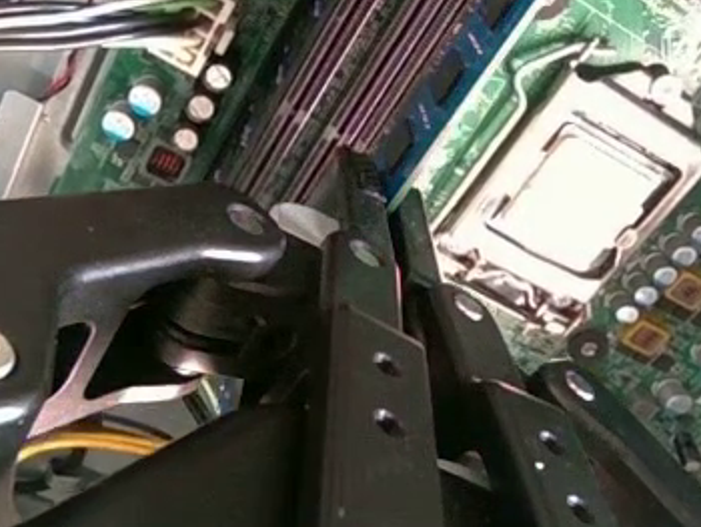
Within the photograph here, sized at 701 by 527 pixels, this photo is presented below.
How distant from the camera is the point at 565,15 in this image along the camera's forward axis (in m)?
0.185

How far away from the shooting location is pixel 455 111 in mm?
156

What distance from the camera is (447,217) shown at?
21.0cm

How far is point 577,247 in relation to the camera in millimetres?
213

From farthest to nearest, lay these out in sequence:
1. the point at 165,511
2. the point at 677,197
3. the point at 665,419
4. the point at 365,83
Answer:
the point at 665,419 > the point at 677,197 > the point at 365,83 > the point at 165,511

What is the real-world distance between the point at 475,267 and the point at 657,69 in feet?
0.219

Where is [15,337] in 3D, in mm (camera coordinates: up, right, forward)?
(-7, -33, 75)

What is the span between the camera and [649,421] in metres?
0.254

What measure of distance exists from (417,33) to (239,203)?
0.081 metres

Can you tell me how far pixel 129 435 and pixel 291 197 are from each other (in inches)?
3.27

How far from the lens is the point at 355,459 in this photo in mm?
79

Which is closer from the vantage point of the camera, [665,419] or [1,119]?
[1,119]

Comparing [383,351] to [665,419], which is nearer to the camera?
[383,351]

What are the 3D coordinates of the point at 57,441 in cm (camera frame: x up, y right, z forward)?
(-4.8, -7.9, 21.0)

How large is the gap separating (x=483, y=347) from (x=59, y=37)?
0.296 feet

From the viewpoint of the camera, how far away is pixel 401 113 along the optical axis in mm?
174

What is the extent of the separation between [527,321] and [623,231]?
0.122 feet

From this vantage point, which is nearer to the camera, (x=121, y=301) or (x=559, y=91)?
(x=121, y=301)

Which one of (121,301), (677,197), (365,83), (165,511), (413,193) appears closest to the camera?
(165,511)

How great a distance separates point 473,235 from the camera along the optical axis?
21.2 cm

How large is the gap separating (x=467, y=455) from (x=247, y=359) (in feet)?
0.112

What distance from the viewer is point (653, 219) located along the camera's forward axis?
21.0 cm

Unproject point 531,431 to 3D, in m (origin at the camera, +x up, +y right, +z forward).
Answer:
(-0.020, 0.022, 0.097)
